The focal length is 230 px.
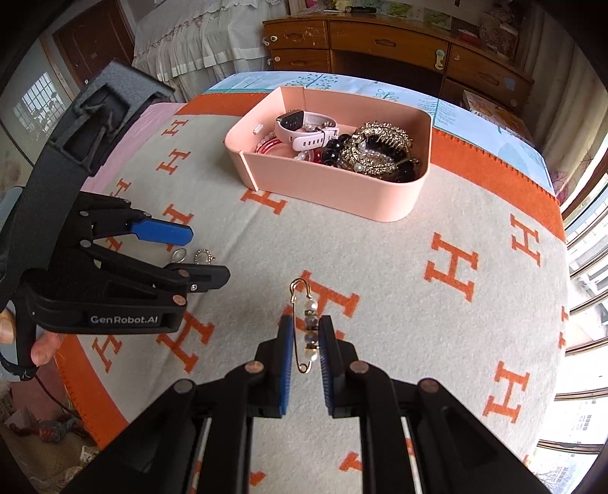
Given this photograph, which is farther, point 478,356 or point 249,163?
point 249,163

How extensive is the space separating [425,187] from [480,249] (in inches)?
3.03

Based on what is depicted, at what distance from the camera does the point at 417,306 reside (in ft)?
0.492

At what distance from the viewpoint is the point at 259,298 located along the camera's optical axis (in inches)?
6.59

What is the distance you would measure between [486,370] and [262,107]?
322 millimetres

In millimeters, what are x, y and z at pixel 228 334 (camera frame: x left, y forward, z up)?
(56, 158, -53)

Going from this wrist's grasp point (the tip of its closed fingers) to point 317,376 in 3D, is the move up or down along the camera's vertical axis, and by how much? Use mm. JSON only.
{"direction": "down", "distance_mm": 39}

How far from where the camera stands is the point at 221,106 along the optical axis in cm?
30.8

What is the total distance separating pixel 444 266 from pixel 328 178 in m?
0.112

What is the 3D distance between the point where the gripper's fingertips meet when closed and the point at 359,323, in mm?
42

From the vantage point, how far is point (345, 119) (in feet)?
0.756

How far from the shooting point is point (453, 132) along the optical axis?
22.7 cm

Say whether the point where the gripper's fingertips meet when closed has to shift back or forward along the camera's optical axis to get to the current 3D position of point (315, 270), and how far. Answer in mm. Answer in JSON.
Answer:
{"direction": "forward", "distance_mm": 42}

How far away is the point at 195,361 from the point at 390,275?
16.1 centimetres

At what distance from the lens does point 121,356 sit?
0.517 feet

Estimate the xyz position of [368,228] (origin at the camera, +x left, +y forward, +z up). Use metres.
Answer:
(-0.051, 0.180, 0.027)

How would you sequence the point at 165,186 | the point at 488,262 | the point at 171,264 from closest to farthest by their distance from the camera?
1. the point at 171,264
2. the point at 488,262
3. the point at 165,186

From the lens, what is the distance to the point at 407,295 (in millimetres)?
154

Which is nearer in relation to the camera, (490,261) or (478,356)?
(478,356)

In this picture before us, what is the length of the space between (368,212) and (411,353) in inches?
4.34

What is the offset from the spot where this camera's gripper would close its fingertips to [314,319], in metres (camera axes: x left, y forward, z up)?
(-0.004, -0.002, 0.004)

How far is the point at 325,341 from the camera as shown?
3.80 inches

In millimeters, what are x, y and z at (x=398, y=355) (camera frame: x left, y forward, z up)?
(-63, 138, -63)

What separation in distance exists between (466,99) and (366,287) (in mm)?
735

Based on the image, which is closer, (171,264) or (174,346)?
(171,264)

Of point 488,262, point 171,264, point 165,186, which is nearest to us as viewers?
point 171,264

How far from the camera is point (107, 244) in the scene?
219 millimetres
